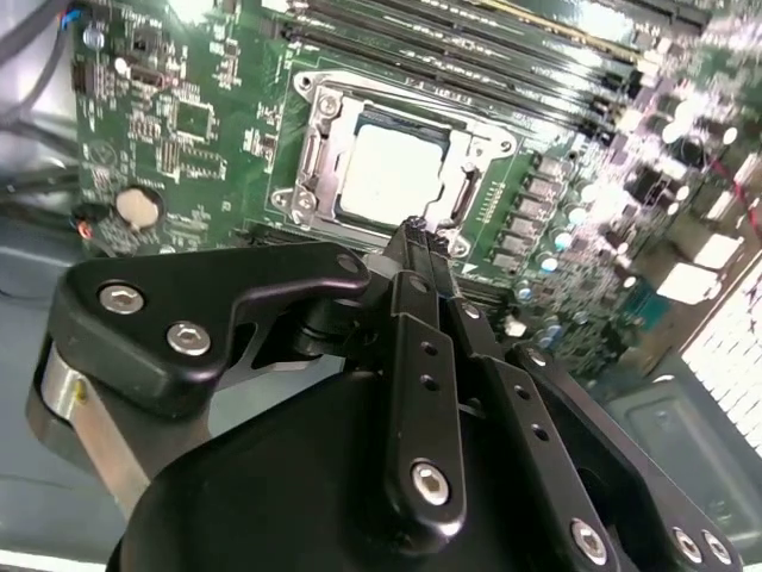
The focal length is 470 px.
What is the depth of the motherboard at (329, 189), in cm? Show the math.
Real size ~ 30.8 cm
Edge pixels: (83, 189), (739, 189)
Apparent size = 739 - 83 = 656 px
Distance from the camera = focal length * real size / apparent size = 470 * 30.8 / 656 = 22.1 cm
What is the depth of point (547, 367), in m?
0.115
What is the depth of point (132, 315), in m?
0.070
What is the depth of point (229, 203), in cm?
23.3
